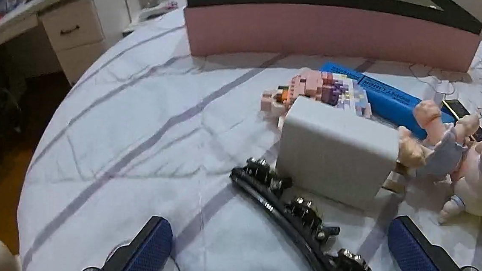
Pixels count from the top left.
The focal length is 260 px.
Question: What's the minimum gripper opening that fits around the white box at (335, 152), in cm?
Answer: 4.8 cm.

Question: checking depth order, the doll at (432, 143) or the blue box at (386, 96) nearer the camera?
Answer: The doll.

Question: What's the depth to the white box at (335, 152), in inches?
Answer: 4.0 in.

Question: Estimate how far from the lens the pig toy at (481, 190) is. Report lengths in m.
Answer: 0.096 m.

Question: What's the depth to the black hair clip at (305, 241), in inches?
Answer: 3.9 in.

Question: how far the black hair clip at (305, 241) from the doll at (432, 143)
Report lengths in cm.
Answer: 7.7 cm.

